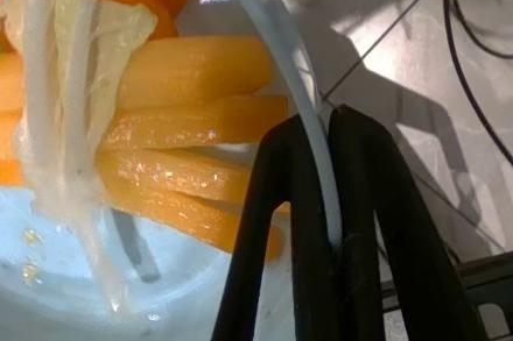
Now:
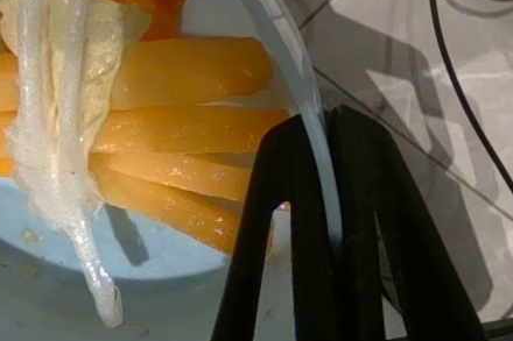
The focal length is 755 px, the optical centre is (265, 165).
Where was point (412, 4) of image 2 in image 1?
[432, 62]
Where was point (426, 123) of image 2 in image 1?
[453, 179]
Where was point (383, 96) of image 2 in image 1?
[413, 149]
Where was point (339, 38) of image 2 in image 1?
[370, 94]
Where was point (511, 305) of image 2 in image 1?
out of view
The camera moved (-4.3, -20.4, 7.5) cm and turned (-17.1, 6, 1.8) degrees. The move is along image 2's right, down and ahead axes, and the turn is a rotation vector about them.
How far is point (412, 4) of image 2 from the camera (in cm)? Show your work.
Match in image 1: (432, 62)
Lens distortion: small
Corrected for the turn = (432, 62) rotated by (17.1, -6, -1.8) degrees = (354, -185)
Parallax in y = -185 - 4 = -189 px
Pixels from centre = -185 - 165 = -350 px
Depth = (focal length * move down - pixels from centre * move ahead) / parallax = (755 * (-20.4) - (-350) * 7.5) / (-189) = (-15402 - (-2625)) / (-189) = -12777 / (-189) = 67.6 cm
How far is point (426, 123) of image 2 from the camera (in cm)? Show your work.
Match in image 1: (453, 179)
Lens distortion: small
Corrected for the turn = (453, 179) rotated by (17.1, -6, -1.8) degrees = (373, -55)
Parallax in y = -55 - 123 = -178 px
Pixels from centre = -55 - 165 = -220 px
Depth = (focal length * move down - pixels from centre * move ahead) / parallax = (755 * (-20.4) - (-220) * 7.5) / (-178) = (-15402 - (-1650)) / (-178) = -13752 / (-178) = 77.3 cm
